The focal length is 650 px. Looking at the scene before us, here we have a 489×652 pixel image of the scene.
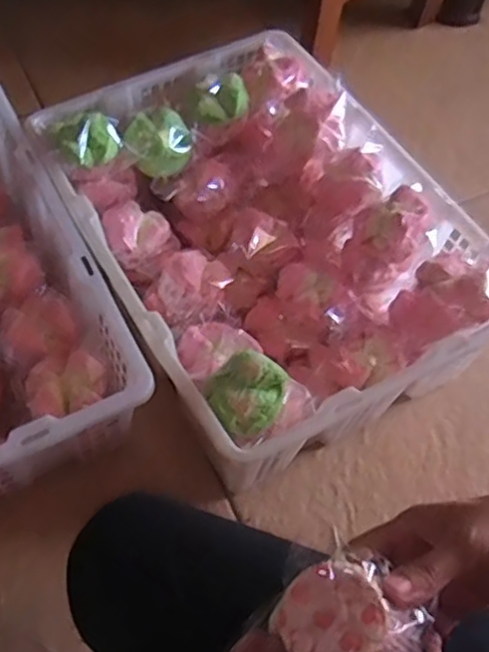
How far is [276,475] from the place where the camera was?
0.70m

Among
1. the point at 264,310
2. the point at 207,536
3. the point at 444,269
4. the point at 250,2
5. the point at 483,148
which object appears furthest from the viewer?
the point at 250,2

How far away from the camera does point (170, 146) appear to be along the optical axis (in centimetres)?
74.0

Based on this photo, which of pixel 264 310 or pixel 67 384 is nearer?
pixel 67 384

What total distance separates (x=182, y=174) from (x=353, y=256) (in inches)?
8.56

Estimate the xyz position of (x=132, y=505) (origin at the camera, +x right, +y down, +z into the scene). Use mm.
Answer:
(-88, 141, 501)

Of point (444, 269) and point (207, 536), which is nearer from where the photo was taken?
point (207, 536)

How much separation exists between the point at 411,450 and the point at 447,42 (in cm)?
71.8

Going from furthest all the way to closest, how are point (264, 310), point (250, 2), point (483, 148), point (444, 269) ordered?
point (250, 2)
point (483, 148)
point (264, 310)
point (444, 269)

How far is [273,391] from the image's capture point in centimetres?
56.9

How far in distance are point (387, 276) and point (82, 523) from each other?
0.42m

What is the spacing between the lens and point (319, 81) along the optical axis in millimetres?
803

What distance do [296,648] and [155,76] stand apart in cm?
67.2

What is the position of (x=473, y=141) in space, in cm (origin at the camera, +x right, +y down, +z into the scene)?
(32.9, -26.6, 99.8)

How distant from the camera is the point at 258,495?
0.69 meters

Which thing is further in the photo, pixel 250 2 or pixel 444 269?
pixel 250 2

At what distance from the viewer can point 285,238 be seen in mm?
758

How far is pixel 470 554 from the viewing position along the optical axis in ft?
1.17

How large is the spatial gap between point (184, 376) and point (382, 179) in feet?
1.06

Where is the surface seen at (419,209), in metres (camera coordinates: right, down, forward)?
(0.175, -0.116, 0.683)

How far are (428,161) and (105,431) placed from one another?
0.65 metres

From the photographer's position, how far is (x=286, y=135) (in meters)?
0.77

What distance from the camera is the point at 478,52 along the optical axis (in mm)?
1114
